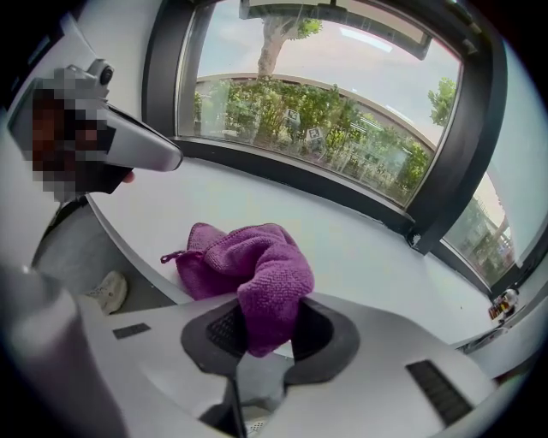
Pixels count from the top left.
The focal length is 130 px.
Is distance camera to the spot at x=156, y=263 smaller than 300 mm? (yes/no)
yes
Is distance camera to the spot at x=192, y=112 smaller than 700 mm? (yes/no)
yes
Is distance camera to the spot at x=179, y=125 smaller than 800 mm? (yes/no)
yes
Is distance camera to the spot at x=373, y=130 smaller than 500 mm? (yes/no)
yes
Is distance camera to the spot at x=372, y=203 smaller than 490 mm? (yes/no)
yes
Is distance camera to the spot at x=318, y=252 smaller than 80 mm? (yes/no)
no
